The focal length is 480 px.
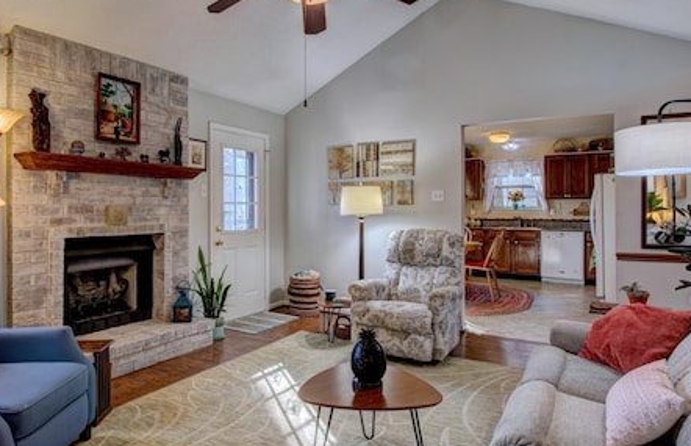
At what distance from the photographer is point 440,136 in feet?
17.0

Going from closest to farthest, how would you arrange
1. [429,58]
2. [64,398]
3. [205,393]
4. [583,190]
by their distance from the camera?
[64,398], [205,393], [429,58], [583,190]

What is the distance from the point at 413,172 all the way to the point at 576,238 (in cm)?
381

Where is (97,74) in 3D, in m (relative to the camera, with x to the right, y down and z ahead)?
(-2.02, -1.21, 3.73)

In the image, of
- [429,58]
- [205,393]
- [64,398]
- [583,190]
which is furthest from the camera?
[583,190]

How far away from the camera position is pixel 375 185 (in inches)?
215

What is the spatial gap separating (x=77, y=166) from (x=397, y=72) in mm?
3474

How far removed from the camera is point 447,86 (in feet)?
16.8

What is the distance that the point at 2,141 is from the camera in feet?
10.5

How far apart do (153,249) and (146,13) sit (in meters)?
2.04

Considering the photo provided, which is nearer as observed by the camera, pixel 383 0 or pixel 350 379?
pixel 350 379

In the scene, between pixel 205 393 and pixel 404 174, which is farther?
pixel 404 174

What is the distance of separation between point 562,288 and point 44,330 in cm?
699

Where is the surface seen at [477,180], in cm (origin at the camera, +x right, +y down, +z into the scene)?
(241, -79, 897)

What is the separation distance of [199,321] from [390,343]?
69.7 inches

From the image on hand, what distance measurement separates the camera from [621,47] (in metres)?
4.38

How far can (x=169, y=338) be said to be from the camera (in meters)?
3.94

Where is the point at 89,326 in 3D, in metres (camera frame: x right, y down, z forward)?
(-2.09, 0.84, 3.79)

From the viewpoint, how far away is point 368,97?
5.57 m

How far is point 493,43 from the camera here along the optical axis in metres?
4.88

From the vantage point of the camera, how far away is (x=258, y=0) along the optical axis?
4025mm

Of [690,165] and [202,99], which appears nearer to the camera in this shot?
[690,165]

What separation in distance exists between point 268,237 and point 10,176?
3.04 meters
